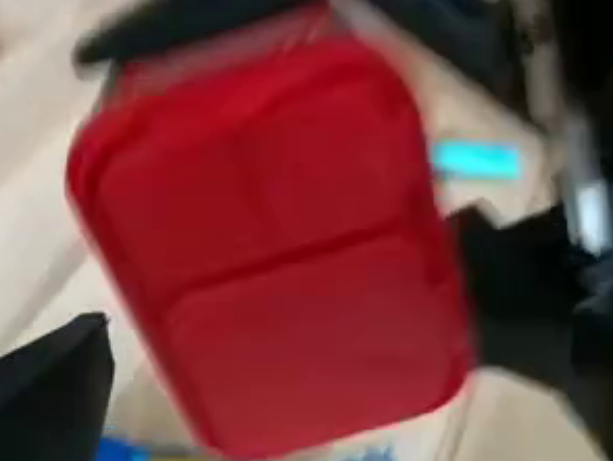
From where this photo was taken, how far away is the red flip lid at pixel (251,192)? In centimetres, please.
Roughly 9.1 centimetres.
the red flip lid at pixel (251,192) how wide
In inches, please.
Best guess: 1.8 inches.
